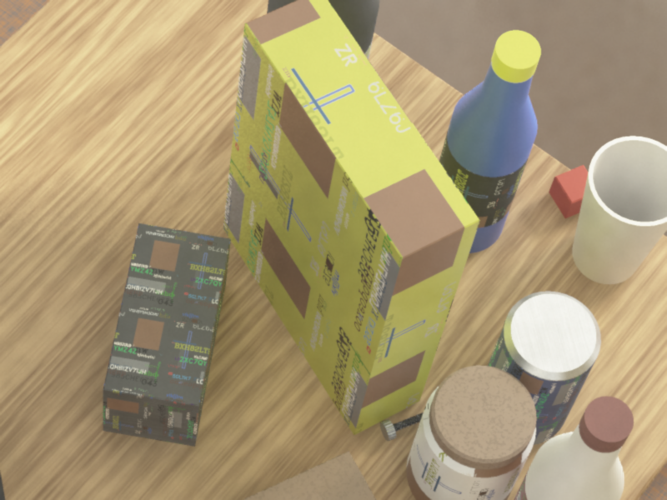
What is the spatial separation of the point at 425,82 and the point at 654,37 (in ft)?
1.375

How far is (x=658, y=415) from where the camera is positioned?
1498 mm

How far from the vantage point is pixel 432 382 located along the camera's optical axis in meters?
1.493

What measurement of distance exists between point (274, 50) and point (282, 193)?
0.406 ft

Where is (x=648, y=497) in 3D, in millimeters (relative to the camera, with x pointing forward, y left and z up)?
(2340, -356, -280)

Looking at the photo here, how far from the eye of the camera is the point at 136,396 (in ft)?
4.556

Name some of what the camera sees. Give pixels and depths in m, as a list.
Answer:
- cup (630, 196): 1.527 m
- bottle (493, 135): 1.409 m

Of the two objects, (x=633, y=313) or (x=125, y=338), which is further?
(x=633, y=313)

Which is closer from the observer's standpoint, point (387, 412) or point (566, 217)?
point (387, 412)

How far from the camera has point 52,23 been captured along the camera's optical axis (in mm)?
1604

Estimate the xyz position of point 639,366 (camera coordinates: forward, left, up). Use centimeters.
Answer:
(151.5, -22.4, -8.5)

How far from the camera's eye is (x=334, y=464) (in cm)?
141.1

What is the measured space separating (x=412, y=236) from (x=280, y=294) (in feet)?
0.853

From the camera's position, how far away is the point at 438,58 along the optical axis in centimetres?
222.1

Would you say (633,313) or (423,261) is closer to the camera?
(423,261)

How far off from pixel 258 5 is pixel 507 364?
1.318 ft

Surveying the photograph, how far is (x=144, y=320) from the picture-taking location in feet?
4.636

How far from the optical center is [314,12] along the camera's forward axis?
4.275 ft
